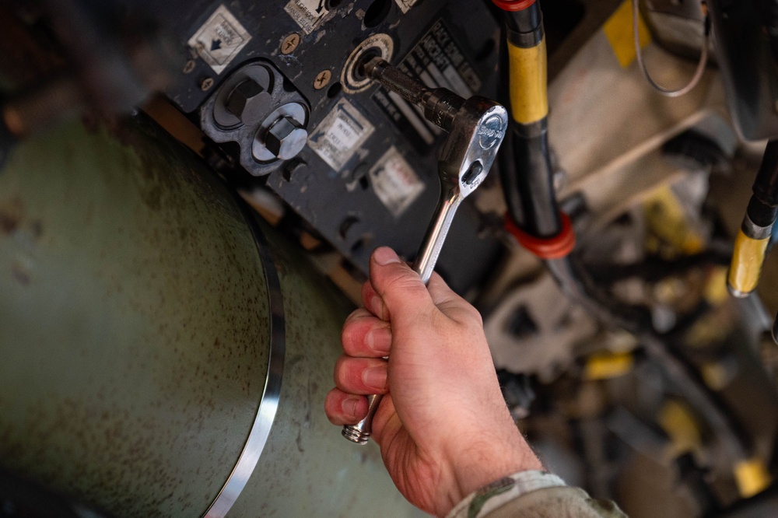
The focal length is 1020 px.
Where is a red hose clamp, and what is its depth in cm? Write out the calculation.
Position in the image: (548, 243)
Edge pixels: (506, 229), (575, 243)
Size in the image = sqrt((575 - 506)^2 + (243 - 229)^2) = 70 px
Physical size ≈ 4.8 cm
Distance = focal length * physical size / size in the image = 1020 * 4.8 / 70 = 69.9 cm
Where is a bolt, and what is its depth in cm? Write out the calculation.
Position in the image: (249, 102)
Edge pixels: (235, 87), (264, 116)
Size in the image = sqrt((264 - 235)^2 + (116 - 87)^2) = 41 px
Physical size ≈ 2.2 cm
Distance = focal length * physical size / size in the image = 1020 * 2.2 / 41 = 54.7 cm
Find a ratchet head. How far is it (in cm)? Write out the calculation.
Position in the image: (472, 144)
Edge pixels: (454, 187), (490, 100)
Size in the image = sqrt((490 - 454)^2 + (187 - 100)^2) = 94 px
Physical size ≈ 5.0 cm
Distance = focal length * physical size / size in the image = 1020 * 5.0 / 94 = 54.3 cm
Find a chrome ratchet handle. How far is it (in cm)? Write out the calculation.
Position in the image: (425, 273)
Edge pixels: (357, 443), (453, 189)
Size in the image = sqrt((453 - 357)^2 + (443 - 189)^2) = 272 px
Physical size ≈ 15.2 cm
Distance = focal length * physical size / size in the image = 1020 * 15.2 / 272 = 57.0 cm
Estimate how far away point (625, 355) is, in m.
0.94
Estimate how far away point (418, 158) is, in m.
0.68
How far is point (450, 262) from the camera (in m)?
0.75
